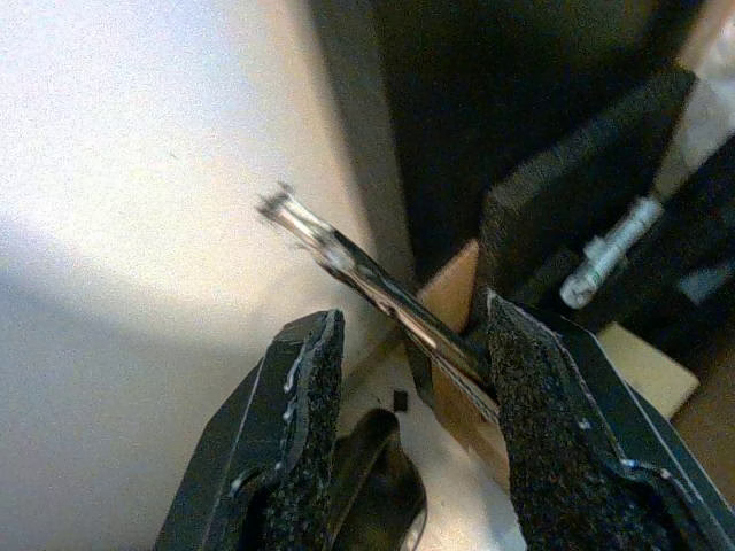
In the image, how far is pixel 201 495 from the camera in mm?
62

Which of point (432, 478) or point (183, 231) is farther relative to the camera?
point (432, 478)

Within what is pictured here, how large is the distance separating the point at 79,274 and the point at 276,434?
27.7cm

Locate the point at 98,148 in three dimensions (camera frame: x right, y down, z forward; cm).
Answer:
(-14.7, -6.8, 25.0)

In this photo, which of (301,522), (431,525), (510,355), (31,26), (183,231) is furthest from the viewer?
(431,525)

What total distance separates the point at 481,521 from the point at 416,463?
0.12m

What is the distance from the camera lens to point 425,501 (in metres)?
0.63

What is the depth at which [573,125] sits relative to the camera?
0.33 meters

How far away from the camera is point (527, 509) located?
83mm

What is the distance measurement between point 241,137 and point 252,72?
0.04 meters

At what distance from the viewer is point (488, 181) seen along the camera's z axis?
0.981 ft

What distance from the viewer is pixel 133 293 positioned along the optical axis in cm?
32.7

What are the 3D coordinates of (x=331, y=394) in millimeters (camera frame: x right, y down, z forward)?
(-8, 24, 93)

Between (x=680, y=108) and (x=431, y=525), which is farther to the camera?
(x=431, y=525)

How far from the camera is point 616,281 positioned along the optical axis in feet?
1.25

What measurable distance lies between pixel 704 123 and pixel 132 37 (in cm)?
47.0

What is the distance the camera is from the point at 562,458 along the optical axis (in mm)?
71

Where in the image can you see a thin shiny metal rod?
[355,270]
